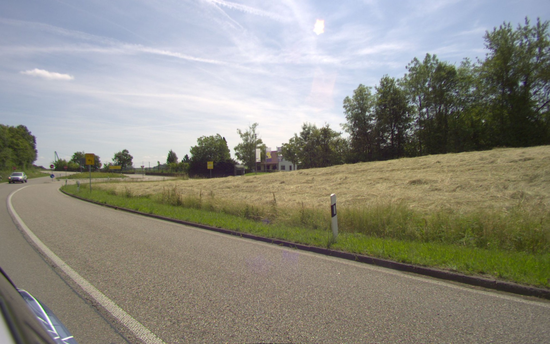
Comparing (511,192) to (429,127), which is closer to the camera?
(511,192)

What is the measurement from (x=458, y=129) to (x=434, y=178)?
61.4 feet

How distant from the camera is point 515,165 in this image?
10.8 m

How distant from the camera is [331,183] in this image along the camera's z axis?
14.3 metres

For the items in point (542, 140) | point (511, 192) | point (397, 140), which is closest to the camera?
point (511, 192)

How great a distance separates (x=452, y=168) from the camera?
12.3 meters

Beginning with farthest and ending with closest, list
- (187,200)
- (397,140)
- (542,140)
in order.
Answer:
(397,140) → (542,140) → (187,200)

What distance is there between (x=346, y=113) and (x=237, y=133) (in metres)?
47.9

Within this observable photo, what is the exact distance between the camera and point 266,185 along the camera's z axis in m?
17.2

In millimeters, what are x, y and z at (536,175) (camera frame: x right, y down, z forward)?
(8503, 148, 9125)

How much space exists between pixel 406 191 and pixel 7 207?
64.1 feet

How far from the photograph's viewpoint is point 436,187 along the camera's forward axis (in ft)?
34.0

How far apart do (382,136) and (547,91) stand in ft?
46.5

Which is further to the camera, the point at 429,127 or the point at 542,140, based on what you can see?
the point at 429,127

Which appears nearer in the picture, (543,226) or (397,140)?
(543,226)

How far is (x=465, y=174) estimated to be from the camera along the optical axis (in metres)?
11.1

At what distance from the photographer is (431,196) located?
9491 mm

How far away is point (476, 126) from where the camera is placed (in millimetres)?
25718

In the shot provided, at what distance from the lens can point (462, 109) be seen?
28189 mm

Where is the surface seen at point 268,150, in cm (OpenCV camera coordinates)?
(-39, -442, 6359)

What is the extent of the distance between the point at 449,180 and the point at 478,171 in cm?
154

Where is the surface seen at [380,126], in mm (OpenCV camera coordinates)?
(11622, -4545, 30137)

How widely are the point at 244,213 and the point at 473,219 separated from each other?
6.88 meters
